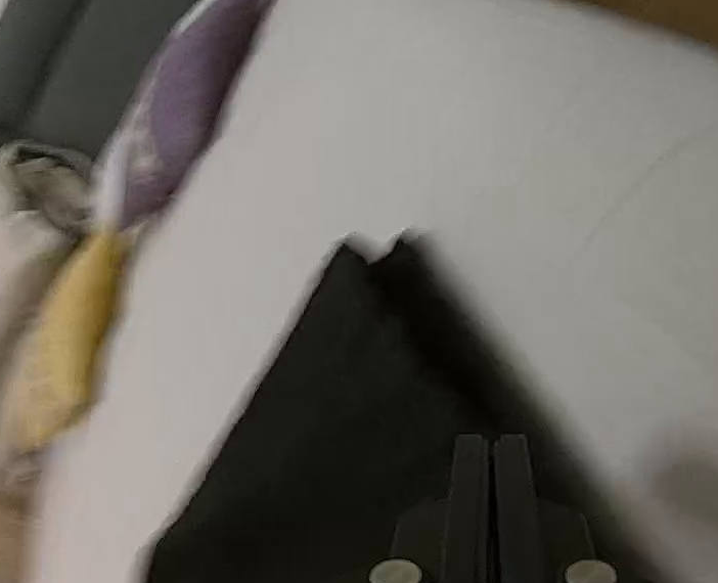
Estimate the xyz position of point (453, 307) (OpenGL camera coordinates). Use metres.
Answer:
(0.045, -0.008, -0.301)

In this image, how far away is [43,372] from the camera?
123.7 cm

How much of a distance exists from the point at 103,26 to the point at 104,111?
11.68 inches

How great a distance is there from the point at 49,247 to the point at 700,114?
1724 millimetres

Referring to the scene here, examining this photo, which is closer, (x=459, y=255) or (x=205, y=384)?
(x=459, y=255)

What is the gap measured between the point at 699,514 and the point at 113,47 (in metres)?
2.205

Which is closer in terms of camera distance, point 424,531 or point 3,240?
point 424,531

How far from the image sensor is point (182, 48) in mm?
1069

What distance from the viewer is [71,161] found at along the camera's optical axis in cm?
200.2

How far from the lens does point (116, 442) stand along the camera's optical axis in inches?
34.75

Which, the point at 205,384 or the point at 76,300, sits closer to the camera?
the point at 205,384

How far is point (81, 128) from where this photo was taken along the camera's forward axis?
202.3 centimetres

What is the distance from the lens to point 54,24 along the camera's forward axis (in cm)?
187.0

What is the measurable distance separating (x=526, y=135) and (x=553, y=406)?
14.9 cm

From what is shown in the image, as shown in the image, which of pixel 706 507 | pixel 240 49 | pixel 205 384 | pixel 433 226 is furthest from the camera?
pixel 240 49

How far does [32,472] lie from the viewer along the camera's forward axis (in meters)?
1.929

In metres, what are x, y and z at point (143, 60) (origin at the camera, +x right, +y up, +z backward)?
(-0.756, 0.763, -1.961)

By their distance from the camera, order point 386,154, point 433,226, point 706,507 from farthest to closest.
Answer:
point 386,154 → point 433,226 → point 706,507

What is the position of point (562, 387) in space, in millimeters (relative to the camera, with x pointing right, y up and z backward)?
(75, -36, -227)

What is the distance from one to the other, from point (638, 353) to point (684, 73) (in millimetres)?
123

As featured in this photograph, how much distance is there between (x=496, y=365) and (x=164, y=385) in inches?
22.31

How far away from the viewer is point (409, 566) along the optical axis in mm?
85

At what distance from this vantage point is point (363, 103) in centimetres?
52.2
